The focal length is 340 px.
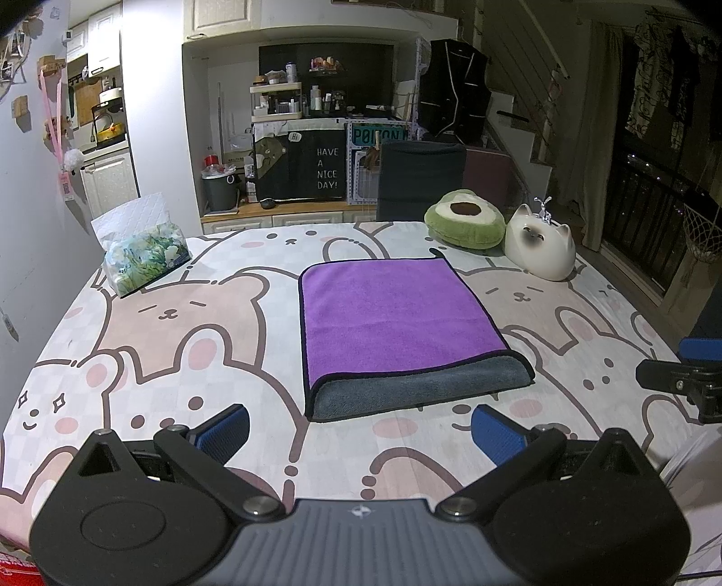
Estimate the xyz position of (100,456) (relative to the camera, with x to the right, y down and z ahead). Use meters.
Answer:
(-0.077, 0.038, 0.072)

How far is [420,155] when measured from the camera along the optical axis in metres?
1.216

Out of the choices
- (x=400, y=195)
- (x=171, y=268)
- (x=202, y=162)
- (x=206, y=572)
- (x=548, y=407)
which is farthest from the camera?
(x=202, y=162)

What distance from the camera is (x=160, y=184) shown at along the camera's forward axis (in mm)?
1803

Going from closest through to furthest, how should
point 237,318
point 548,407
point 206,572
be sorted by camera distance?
point 206,572 < point 548,407 < point 237,318

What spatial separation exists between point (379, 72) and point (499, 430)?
2.589 meters

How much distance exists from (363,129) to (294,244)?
1.607 meters

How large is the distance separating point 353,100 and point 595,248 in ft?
7.994

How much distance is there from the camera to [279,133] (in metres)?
1.852

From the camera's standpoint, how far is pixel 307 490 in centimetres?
29.9

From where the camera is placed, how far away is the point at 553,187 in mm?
2619

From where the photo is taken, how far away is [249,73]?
5.829 feet

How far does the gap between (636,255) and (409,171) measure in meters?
2.442

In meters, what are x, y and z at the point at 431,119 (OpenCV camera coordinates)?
(0.448, -1.311, 1.777)

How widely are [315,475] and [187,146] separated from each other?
214.9 centimetres

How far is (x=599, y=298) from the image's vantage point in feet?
1.890

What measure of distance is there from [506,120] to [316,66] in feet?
4.300

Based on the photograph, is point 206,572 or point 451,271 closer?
point 206,572

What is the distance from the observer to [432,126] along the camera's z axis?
1813mm

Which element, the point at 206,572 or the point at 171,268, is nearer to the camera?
the point at 206,572

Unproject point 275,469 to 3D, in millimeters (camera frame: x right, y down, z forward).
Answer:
(-86, 143, 315)

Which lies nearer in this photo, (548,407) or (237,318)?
(548,407)

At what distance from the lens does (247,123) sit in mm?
2046
